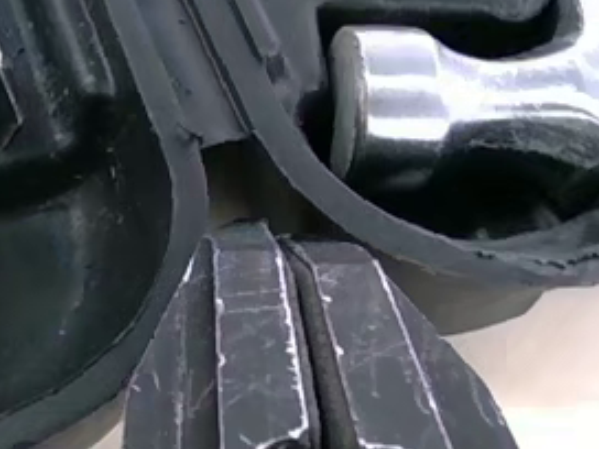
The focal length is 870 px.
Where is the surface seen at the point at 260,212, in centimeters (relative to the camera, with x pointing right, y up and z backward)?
(-0.5, 0.2, -12.1)

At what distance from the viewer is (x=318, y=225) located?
4.37 inches

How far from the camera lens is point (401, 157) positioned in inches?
4.90

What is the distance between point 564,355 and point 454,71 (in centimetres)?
4.7

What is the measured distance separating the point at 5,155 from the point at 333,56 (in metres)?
0.05

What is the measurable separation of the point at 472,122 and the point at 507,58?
0.01m

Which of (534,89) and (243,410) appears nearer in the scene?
(243,410)

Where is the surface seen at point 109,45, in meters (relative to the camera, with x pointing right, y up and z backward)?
(-0.026, 0.025, -0.120)

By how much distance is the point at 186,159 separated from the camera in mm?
110

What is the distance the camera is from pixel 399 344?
76 millimetres

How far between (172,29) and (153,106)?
0.01 meters

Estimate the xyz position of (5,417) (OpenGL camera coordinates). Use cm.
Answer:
(-3.1, -2.1, -9.1)

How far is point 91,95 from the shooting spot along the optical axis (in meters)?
0.12

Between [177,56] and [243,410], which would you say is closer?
[243,410]

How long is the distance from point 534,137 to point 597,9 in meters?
0.03

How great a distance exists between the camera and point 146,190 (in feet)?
0.38

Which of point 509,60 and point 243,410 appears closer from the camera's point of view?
point 243,410

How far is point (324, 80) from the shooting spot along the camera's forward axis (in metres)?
0.13

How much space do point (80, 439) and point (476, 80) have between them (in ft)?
0.24

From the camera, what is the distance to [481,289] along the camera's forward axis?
110 mm

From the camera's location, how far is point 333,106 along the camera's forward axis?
127 mm
